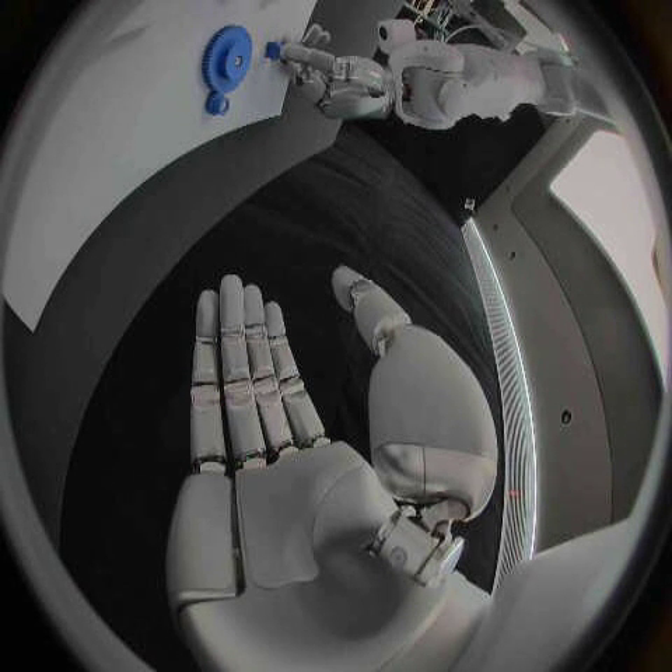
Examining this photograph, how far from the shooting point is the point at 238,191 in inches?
11.41

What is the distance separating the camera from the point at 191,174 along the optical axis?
0.535ft

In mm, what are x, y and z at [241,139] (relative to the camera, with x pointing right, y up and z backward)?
(-134, 238, -209)

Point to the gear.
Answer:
(224,58)

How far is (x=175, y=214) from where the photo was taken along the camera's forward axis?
175 mm

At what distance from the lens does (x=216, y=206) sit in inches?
9.90

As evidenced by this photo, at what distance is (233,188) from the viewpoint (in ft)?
0.881

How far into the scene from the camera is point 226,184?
243 mm

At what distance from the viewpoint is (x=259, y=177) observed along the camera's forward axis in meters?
0.329

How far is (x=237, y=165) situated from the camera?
0.789 ft
